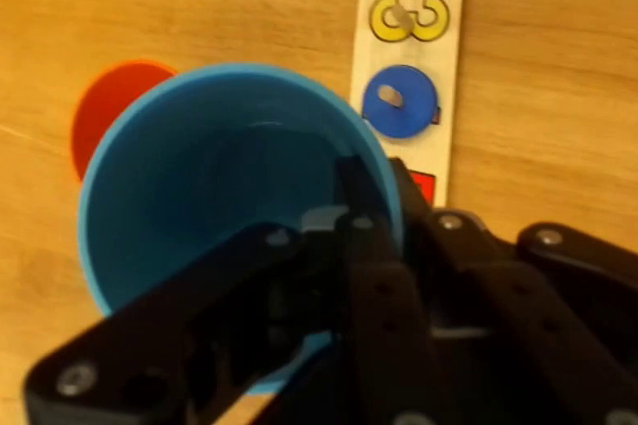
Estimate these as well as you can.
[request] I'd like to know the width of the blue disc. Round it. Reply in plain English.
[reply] About 4 cm, judging by the image.
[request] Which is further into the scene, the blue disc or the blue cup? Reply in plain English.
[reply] The blue disc is further away.
